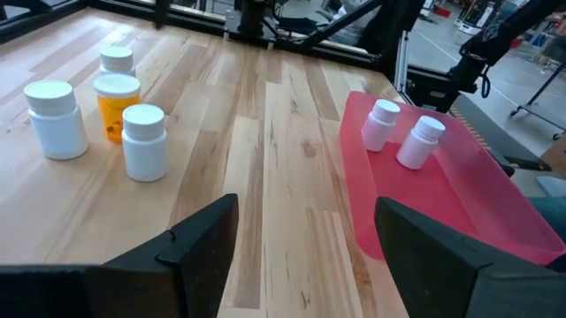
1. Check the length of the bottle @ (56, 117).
7.7 centimeters
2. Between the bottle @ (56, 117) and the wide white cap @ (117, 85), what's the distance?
6.5 centimeters
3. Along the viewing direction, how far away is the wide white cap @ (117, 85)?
30.1 centimeters
